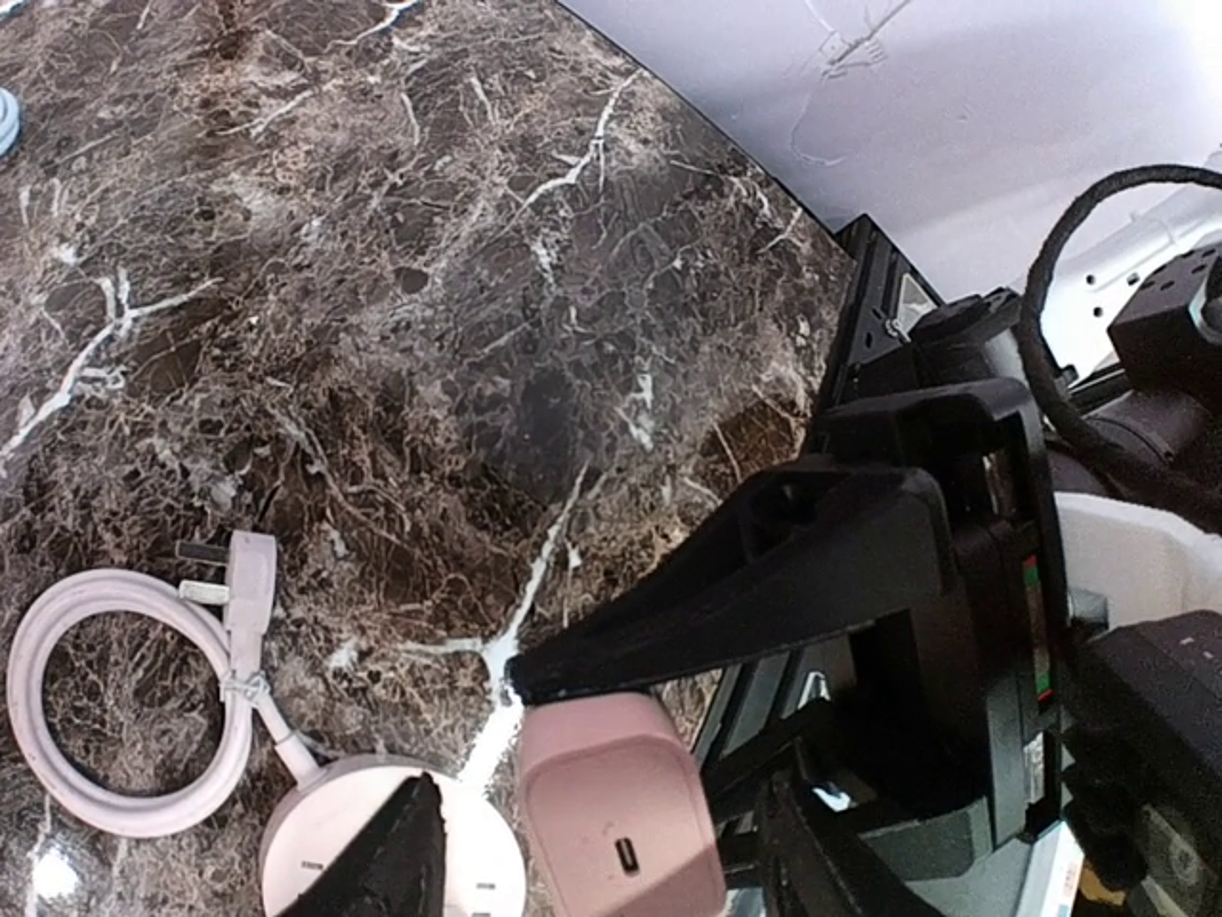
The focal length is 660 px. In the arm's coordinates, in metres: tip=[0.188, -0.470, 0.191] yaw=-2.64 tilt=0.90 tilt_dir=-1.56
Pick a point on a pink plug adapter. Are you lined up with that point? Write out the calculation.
Pink plug adapter: pixel (621, 835)
Going straight down, the gripper lands at: (610, 808)
Gap right in the picture ~ -0.002 m
Gap up in the picture ~ -0.004 m
Picture right, in the arm's axes = (cos(yaw), sin(yaw)) = (cos(-2.64), sin(-2.64)) = (-0.877, -0.481)
Picture up, in the arm's axes = (-sin(yaw), cos(yaw)) = (0.481, -0.877)
Move = gap right * picture right + gap up * picture up = -0.002 * (-0.877, -0.481) + (-0.004) * (0.481, -0.877) = (0.000, 0.004) m
Goal = tip + move = (0.188, -0.470) + (0.000, 0.004) = (0.188, -0.466) m
Distance to move = sqrt(0.000**2 + 0.004**2) = 0.004 m
Lined up (within 0.02 m)? 0.004 < 0.02, so yes
